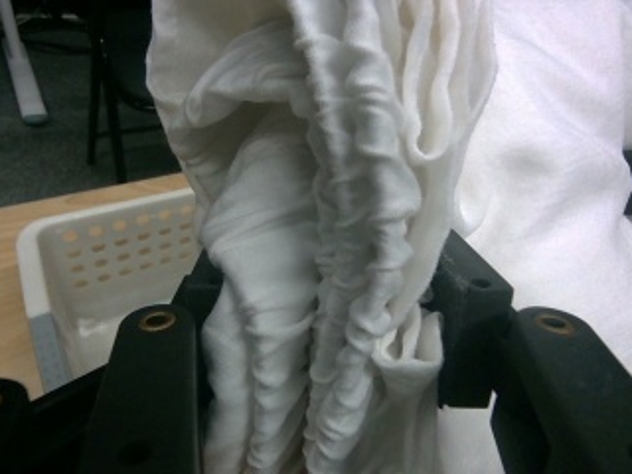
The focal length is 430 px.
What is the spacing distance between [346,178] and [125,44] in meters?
0.954

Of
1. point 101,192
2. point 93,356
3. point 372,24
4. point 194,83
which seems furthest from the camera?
point 101,192

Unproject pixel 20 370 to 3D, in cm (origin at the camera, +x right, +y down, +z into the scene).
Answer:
(-18.6, 8.4, 25.8)

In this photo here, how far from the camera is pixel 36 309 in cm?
20.6

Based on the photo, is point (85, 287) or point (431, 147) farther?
point (85, 287)

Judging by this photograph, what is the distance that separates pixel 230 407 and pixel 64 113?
156.9 cm

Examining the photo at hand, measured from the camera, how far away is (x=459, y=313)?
0.243ft

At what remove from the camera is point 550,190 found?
0.423 ft

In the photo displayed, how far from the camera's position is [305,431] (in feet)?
0.273

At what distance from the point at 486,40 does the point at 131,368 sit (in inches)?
3.09

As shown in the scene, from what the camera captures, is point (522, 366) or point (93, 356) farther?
point (93, 356)

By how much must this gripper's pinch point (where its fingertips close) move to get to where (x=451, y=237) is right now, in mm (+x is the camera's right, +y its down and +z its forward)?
(26, -7, -20)

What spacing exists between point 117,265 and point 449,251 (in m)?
0.261

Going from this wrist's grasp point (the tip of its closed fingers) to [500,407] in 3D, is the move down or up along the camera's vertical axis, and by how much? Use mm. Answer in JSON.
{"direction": "down", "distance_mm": 22}

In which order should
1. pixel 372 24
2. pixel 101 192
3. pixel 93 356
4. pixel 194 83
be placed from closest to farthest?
pixel 372 24 < pixel 194 83 < pixel 93 356 < pixel 101 192

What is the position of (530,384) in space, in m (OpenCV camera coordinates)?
(0.030, 0.021, 0.063)

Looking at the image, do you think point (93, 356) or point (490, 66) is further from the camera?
point (93, 356)

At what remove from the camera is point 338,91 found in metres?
0.065

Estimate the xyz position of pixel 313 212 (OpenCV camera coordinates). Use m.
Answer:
(-0.001, -0.005, 0.081)

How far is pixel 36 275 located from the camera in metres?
0.219

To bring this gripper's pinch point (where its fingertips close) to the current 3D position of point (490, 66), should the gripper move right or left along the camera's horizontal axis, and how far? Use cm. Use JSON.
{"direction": "right", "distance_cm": 2.8}

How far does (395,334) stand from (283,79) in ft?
0.160

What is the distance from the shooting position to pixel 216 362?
77 millimetres

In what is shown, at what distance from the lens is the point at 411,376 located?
0.075m

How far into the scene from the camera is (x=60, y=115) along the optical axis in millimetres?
1340

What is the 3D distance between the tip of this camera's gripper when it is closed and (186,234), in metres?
0.216
